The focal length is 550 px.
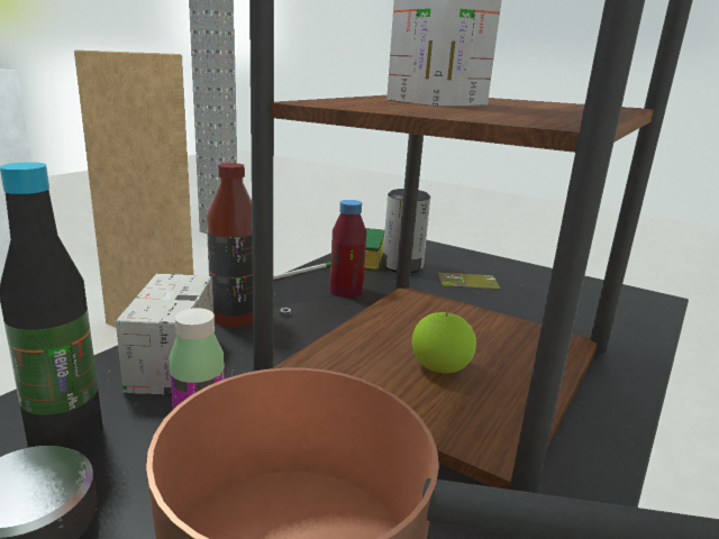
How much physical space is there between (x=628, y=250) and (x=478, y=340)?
0.615 feet

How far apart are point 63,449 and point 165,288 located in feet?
0.690

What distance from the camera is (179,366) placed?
0.422 meters

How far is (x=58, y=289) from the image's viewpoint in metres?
0.396

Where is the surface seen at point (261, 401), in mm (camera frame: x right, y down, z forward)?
(-73, 98, 406)

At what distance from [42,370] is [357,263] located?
17.01 inches

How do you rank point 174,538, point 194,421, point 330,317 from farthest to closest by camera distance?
point 330,317
point 194,421
point 174,538

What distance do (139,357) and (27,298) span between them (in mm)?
141

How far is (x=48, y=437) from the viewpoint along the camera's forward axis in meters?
0.428

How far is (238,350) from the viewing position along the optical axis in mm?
612

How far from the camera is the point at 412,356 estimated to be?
60.3 cm

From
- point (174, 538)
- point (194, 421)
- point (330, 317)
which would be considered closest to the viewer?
point (174, 538)

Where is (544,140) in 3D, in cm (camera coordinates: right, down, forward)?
(11.4, -8.0, 35.0)

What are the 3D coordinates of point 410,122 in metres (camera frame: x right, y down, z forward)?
(0.036, -0.103, 0.393)

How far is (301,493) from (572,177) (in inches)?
11.45

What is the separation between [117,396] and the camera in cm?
51.6

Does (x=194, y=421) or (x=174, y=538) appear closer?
(x=174, y=538)

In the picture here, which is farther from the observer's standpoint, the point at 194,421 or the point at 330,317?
the point at 330,317

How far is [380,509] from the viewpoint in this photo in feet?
1.330

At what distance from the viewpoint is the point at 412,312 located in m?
0.708

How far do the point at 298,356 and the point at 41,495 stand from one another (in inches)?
11.10

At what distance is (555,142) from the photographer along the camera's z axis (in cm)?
34.7
